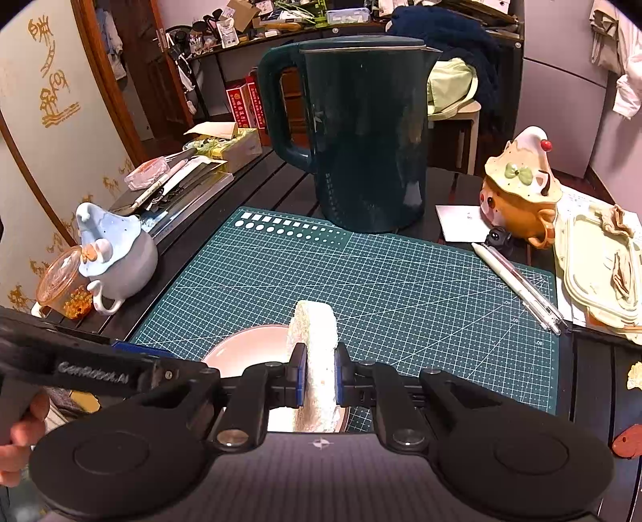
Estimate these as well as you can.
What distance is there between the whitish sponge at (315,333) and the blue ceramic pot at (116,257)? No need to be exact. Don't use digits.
thirty centimetres
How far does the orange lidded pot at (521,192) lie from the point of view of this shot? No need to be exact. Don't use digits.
twenty-seven centimetres
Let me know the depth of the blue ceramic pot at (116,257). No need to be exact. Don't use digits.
thirty centimetres
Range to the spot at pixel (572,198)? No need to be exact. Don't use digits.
thirty-four centimetres
